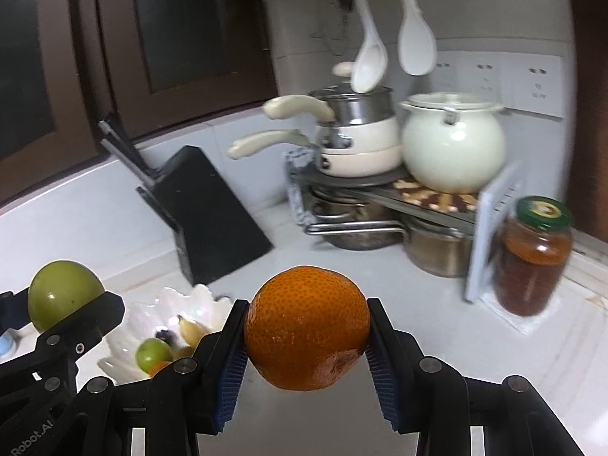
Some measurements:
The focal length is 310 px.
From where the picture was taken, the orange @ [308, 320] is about 3.4 in away.
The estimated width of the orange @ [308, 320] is 1.6 in.
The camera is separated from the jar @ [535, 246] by 11.2 in.
